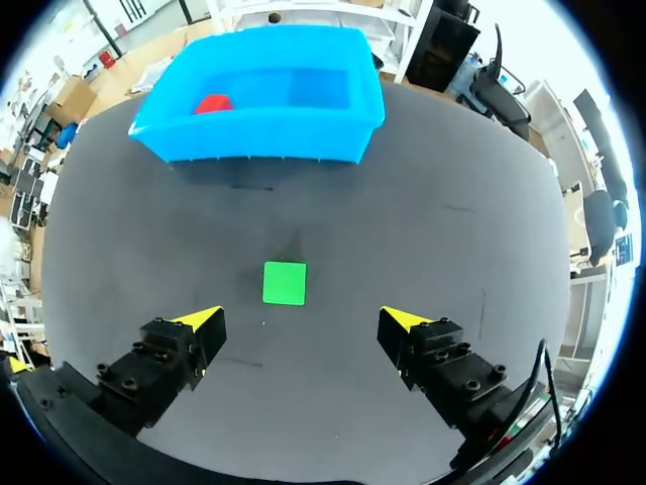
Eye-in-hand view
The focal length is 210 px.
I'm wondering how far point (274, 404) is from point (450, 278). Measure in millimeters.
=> 205 millimeters
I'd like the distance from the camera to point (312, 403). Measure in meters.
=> 0.150 meters
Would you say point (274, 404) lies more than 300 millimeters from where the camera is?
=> no
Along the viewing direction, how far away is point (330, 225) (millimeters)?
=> 181 millimeters
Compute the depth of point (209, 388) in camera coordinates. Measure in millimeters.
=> 151 millimeters
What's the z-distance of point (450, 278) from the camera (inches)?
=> 6.8 inches
